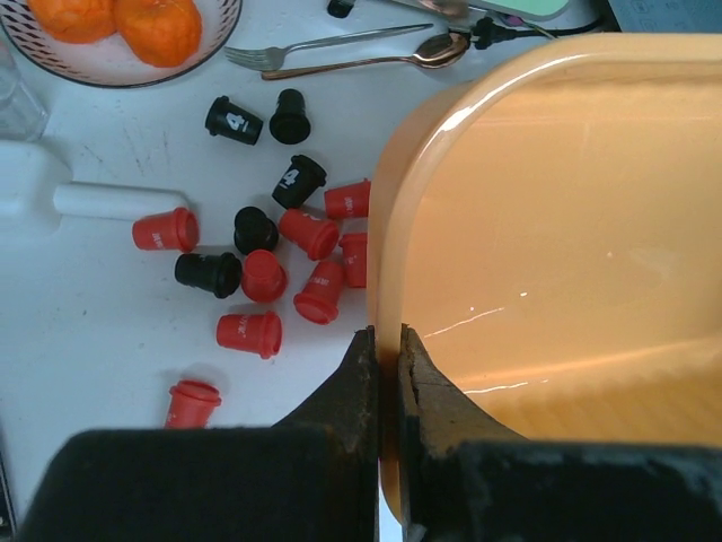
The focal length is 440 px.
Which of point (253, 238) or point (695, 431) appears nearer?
point (695, 431)

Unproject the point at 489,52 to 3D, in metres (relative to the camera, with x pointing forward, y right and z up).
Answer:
(0.478, 0.138, 0.240)

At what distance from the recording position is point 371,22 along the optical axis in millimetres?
468

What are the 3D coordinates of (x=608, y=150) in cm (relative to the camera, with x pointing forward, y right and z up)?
(17.5, 9.9, 4.9)

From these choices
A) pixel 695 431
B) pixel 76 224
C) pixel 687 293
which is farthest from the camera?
pixel 76 224

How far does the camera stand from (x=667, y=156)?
184mm

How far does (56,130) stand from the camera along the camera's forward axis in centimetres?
38.3

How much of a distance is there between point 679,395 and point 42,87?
20.73 inches

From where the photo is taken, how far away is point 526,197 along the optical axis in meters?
0.175

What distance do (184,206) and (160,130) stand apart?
0.085 m

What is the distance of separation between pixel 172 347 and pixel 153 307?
36 millimetres

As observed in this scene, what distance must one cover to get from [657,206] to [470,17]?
1.140 ft

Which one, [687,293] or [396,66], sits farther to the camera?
[396,66]

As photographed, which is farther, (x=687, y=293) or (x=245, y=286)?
(x=245, y=286)

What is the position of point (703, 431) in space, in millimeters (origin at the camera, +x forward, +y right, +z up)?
(200, 156, -73)

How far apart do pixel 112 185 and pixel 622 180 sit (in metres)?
0.375

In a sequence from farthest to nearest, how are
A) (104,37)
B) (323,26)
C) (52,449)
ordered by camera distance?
(323,26), (104,37), (52,449)

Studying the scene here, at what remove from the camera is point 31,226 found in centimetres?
33.7

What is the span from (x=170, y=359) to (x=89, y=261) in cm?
10.6

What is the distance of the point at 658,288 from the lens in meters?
0.214

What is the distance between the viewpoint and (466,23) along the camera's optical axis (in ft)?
1.495

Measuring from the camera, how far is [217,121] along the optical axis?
14.84 inches

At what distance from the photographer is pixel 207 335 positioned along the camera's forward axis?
34.5 cm
